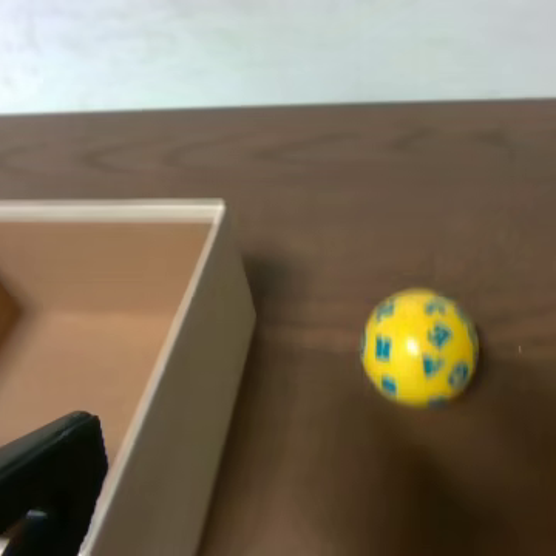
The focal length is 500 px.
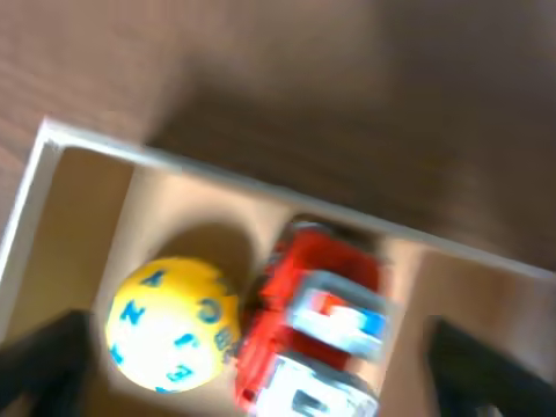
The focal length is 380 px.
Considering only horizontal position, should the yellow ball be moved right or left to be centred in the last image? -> right
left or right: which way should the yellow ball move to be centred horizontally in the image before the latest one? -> left
